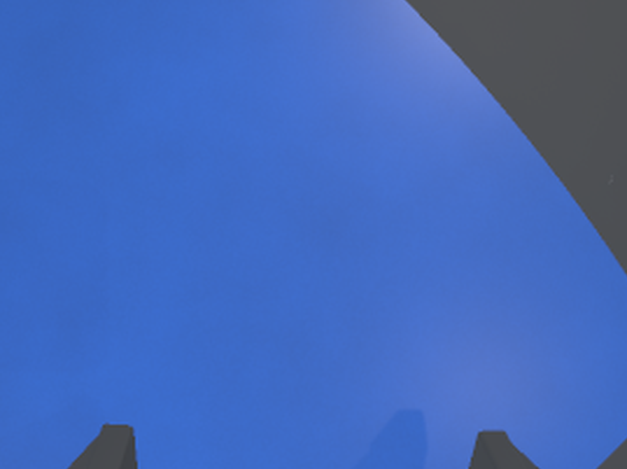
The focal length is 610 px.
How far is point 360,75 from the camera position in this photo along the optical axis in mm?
141

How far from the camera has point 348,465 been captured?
12.4 centimetres

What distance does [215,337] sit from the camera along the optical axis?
128 millimetres

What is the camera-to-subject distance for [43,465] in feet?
0.392

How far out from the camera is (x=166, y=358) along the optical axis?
12.6cm

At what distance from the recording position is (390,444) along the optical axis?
0.126m

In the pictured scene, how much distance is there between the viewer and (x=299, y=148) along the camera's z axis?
0.449 ft

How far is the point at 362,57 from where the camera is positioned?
0.467 feet

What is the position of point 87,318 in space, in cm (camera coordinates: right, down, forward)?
(-5.0, 1.8, 12.7)

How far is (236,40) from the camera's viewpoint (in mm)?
141
